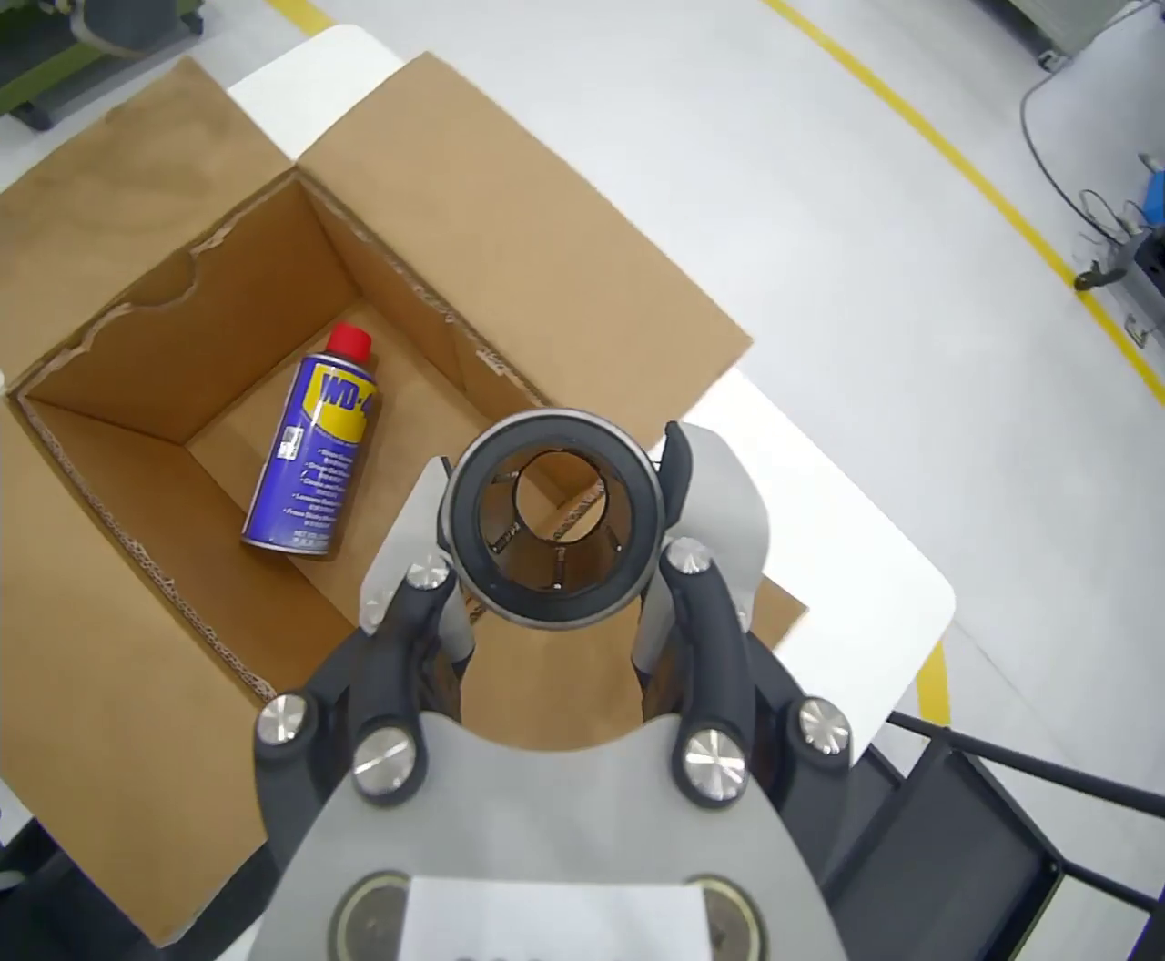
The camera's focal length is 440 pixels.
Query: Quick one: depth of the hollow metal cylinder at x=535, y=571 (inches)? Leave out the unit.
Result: 4
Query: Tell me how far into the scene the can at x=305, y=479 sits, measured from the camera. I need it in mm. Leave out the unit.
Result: 338
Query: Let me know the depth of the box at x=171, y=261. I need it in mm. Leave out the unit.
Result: 264
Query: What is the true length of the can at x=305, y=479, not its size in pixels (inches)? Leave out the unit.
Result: 8
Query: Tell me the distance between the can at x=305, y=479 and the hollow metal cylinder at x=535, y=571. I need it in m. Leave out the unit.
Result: 0.30
